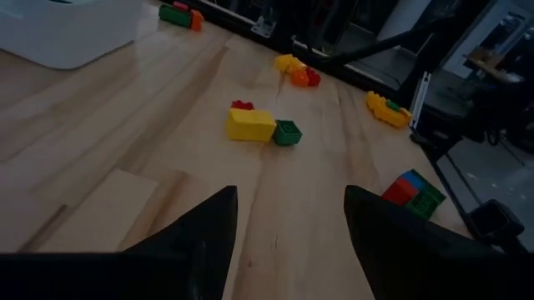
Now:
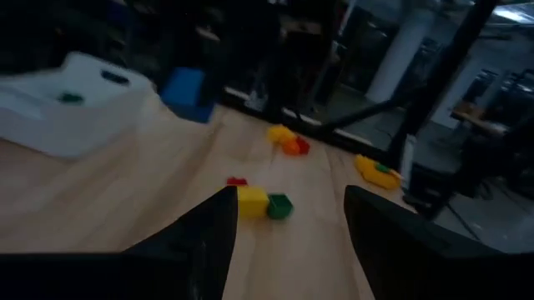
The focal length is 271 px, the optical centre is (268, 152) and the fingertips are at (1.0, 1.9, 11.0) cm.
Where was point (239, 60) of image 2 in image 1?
out of view
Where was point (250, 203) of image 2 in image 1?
[257, 127]
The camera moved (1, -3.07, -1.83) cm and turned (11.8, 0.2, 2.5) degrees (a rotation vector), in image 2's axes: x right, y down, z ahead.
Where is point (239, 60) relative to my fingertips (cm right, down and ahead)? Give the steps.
Match in image 1: out of view, so can't triangulate
Estimated depth ≈ 20.7 cm
Right of the camera = (x − centre x) × depth ÷ focal length = (239 − 268) × 20.7 ÷ 271 = -2.2 cm
Down from the camera = (y − centre y) × depth ÷ focal length = (60 − 152) × 20.7 ÷ 271 = -7.0 cm
Offset = (right, down, depth) − fingertips = (-2.2, -7.0, 20.7) − (1.0, 1.9, 11.0) = (-3.2, -8.9, 9.7) cm
Would closing now pinch that exact spot? no
